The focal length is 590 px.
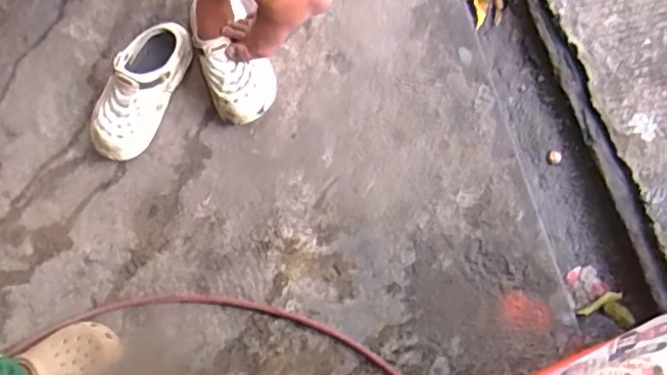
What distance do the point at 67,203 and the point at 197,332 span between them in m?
0.389

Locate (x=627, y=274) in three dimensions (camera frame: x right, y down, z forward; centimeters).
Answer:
(55.4, 16.4, 112.3)

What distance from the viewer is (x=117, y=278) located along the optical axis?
1150 millimetres

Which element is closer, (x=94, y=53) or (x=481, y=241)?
(x=481, y=241)

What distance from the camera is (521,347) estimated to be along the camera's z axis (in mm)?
1081

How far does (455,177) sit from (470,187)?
3.5 cm

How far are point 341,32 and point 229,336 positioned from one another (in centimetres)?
65.6

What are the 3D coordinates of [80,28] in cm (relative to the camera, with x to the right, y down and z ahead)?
(-56.2, -35.4, 128.1)

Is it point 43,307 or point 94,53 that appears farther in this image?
point 94,53

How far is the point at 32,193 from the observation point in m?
1.208

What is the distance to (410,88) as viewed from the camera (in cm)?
119.0

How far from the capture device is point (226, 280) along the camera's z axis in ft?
3.736

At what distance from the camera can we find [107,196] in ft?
3.865

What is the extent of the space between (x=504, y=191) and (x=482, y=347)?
0.297 metres

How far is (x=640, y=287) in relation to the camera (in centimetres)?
110.9

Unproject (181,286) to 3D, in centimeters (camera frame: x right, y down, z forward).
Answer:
(-29.9, 19.4, 113.9)

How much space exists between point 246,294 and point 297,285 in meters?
0.101

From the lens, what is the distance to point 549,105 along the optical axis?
121.6 cm

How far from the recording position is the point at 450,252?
1116 mm

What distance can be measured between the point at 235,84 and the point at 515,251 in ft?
2.071
